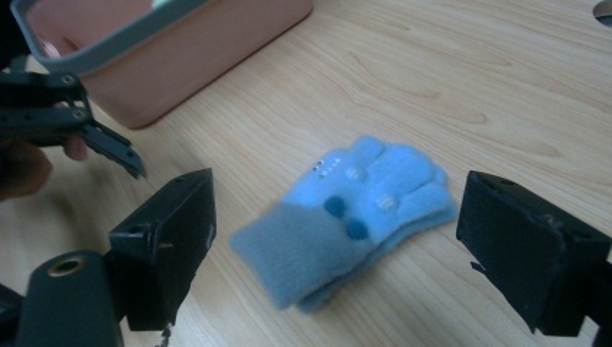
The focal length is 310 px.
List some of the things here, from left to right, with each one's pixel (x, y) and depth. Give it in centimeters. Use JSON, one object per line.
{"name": "pink plastic bin", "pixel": [137, 61], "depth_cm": 25.7}
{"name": "blue glove", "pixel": [360, 201], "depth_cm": 20.3}

